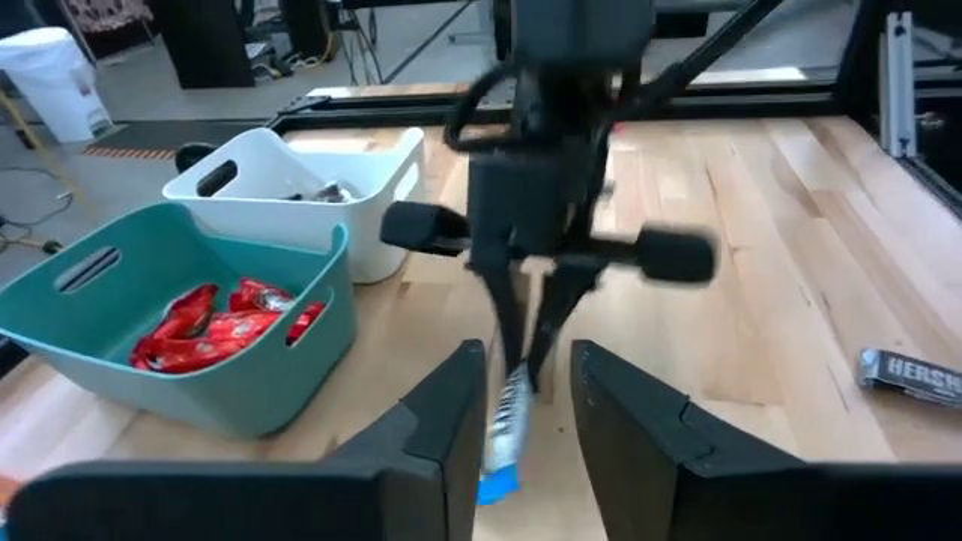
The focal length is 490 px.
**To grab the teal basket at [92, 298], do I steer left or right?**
Left

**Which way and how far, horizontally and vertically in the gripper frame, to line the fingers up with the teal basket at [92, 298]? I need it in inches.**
Left by 11.6 inches, down by 3.1 inches

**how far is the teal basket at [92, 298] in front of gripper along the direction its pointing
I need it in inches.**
8.8 inches

